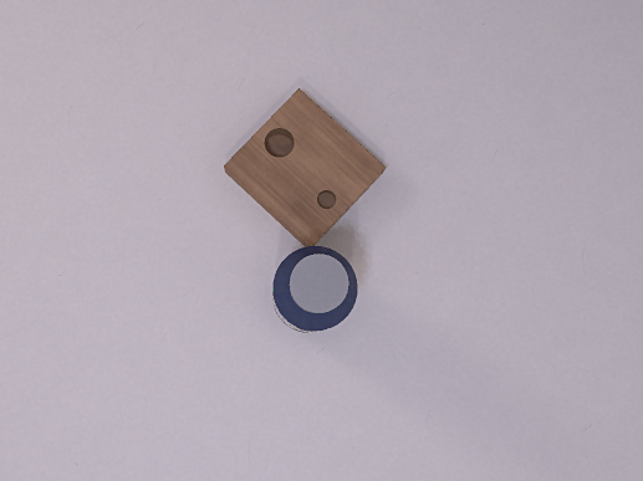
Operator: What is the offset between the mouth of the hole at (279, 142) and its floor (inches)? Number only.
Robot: 0.8
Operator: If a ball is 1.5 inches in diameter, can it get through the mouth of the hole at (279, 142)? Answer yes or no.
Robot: no
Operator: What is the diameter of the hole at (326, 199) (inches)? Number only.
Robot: 0.5
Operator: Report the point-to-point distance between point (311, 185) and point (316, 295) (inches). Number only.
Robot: 5.3
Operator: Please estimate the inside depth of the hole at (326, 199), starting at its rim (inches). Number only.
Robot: 0.4
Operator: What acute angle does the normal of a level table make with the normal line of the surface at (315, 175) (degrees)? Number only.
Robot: 0
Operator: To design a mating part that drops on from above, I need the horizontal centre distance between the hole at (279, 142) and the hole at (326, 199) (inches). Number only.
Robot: 1.9
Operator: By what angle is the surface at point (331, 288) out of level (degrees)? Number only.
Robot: 0
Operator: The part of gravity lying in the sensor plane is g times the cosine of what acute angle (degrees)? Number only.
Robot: 83
